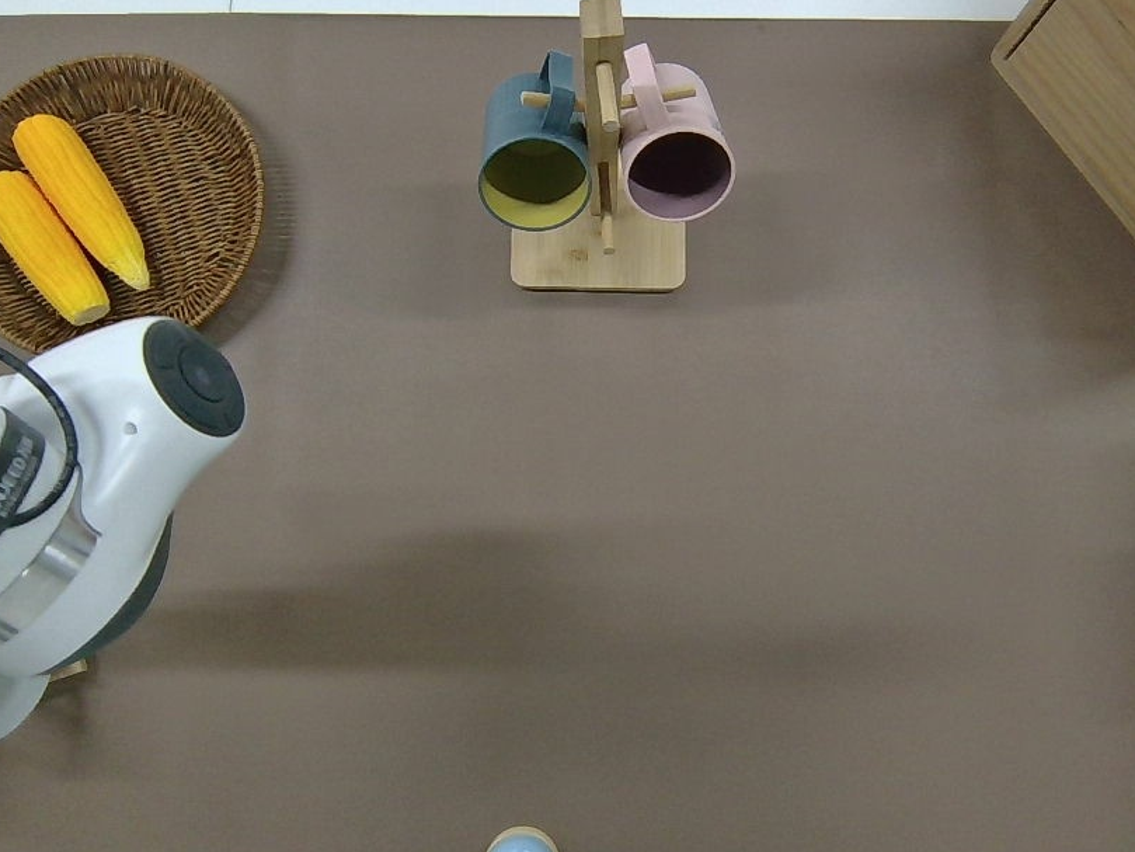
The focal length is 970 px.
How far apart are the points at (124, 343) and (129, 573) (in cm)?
11.1
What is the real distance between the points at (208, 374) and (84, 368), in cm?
5.5
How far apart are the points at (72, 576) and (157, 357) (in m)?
0.11
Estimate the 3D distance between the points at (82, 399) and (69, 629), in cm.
10.8
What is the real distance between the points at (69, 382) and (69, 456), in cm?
3.7
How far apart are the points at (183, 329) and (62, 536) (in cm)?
12.1
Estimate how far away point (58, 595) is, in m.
0.43
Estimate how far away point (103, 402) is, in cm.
46.4
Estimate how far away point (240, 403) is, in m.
0.51
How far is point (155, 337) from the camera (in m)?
0.48
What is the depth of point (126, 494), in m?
0.45
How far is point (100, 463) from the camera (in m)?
0.45
